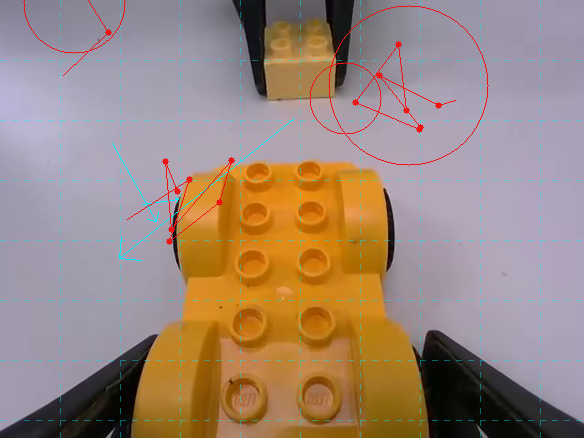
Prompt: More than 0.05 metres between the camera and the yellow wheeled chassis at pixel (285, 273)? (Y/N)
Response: Y

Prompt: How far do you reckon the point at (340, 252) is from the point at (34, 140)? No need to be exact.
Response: roughly 0.15 metres

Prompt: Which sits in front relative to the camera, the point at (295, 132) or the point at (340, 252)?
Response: the point at (340, 252)

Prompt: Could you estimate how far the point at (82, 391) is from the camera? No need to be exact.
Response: roughly 0.06 metres

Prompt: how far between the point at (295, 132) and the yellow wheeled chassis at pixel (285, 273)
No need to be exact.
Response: roughly 0.08 metres

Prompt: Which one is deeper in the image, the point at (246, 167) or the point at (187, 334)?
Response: the point at (246, 167)

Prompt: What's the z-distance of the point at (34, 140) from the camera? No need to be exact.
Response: roughly 0.16 metres

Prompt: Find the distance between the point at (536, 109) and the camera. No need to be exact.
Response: roughly 0.16 metres

